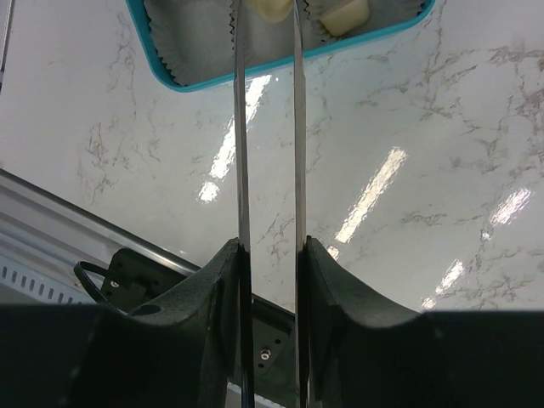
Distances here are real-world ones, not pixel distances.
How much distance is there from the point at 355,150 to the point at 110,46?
219mm

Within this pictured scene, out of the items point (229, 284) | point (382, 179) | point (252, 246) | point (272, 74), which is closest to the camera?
point (229, 284)

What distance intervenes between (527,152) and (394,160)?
10.5 centimetres

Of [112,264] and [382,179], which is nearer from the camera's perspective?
[382,179]

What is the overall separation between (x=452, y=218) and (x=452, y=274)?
59mm

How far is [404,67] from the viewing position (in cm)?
25.4

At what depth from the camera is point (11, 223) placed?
33.9cm

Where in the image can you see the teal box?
[183,82]

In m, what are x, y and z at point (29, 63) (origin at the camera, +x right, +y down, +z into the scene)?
(-0.211, -0.121, 0.281)

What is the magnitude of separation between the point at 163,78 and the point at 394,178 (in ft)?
0.65

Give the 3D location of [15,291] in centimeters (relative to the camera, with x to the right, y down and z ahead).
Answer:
(-29.4, 9.7, 37.2)

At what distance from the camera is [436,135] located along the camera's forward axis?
10.63 inches

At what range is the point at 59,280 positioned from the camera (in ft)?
1.18

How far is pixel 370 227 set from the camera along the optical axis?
30.5cm

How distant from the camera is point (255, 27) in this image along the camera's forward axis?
0.25 metres

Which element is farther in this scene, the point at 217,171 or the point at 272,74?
the point at 217,171

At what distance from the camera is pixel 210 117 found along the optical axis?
28.3 centimetres

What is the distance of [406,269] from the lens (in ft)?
1.04
